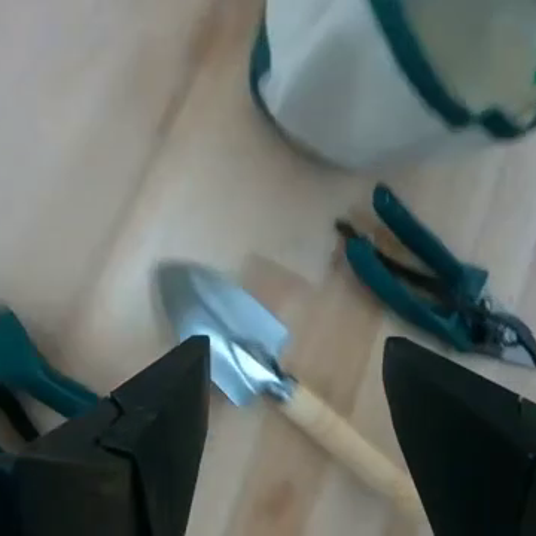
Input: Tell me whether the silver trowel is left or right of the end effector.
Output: left
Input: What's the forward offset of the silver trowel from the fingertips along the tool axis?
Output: 100 millimetres
